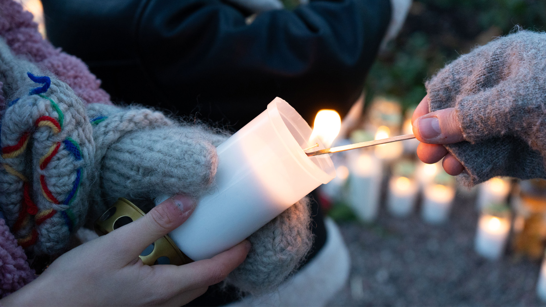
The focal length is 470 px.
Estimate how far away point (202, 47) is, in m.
0.438
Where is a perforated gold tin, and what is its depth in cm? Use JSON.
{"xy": [152, 251], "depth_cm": 32.2}
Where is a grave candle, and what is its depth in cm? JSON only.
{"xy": [254, 181], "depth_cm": 29.4}
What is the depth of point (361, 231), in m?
1.041
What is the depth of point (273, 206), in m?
0.302
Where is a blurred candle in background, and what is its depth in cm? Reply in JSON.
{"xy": [364, 183], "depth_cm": 100.2}
